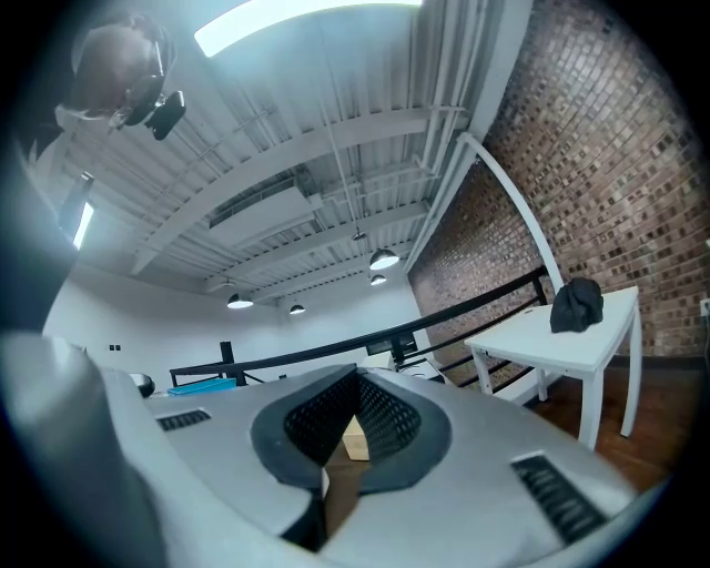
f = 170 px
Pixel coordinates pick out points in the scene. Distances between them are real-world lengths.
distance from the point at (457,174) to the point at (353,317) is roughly 458.9 centimeters
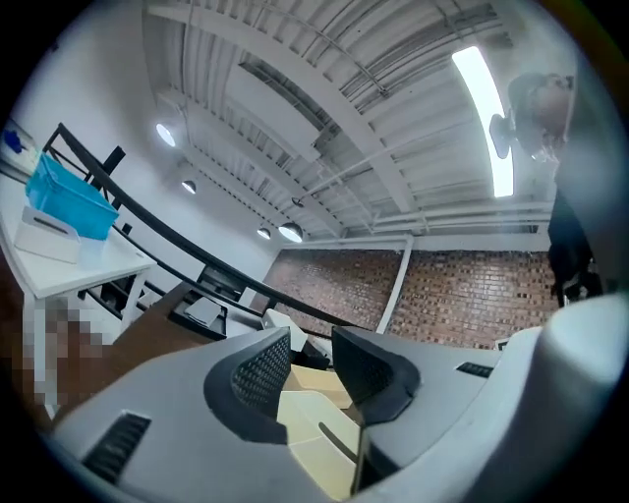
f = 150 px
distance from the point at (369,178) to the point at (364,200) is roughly 47.6 centimeters
